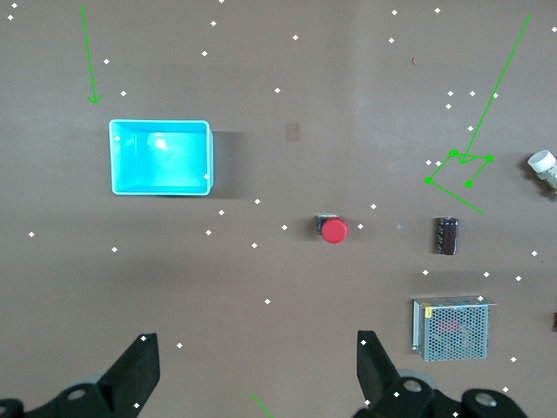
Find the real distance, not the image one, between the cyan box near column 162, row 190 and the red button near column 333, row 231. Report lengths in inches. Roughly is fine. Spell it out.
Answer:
eleven inches
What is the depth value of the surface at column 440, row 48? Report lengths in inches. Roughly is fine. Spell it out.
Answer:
twenty-two inches
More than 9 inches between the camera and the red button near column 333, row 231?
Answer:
yes
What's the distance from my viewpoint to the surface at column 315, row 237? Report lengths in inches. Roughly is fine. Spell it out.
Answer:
twenty-three inches
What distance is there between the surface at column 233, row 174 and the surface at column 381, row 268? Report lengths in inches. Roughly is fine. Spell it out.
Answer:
twelve inches
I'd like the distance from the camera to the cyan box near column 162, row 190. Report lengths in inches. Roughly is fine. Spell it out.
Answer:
twenty-one inches
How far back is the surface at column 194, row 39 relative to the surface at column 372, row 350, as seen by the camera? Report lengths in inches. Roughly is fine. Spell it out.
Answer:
sixteen inches
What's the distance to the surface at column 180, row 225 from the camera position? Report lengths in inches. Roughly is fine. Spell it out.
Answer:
twenty-three inches
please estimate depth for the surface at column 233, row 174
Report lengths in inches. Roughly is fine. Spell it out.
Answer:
twenty-two inches
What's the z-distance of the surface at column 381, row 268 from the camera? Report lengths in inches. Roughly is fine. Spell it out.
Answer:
twenty-three inches
